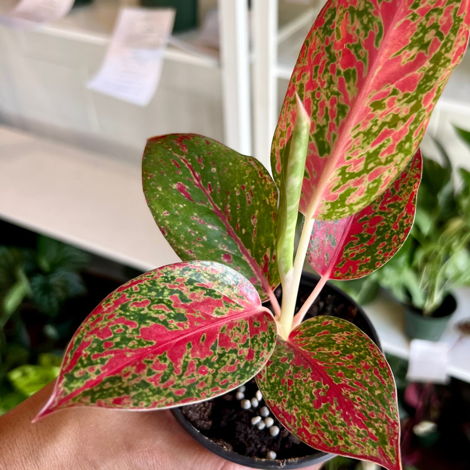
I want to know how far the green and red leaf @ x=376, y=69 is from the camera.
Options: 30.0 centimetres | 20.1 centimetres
30.0 centimetres

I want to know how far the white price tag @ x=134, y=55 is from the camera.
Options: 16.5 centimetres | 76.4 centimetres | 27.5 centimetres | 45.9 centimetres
76.4 centimetres

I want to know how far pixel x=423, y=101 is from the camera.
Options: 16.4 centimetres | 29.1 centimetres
29.1 centimetres

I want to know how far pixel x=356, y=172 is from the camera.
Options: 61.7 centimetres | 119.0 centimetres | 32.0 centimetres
32.0 centimetres

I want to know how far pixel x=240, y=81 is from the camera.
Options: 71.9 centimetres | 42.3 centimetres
71.9 centimetres

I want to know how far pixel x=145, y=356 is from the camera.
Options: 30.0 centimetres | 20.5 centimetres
30.0 centimetres

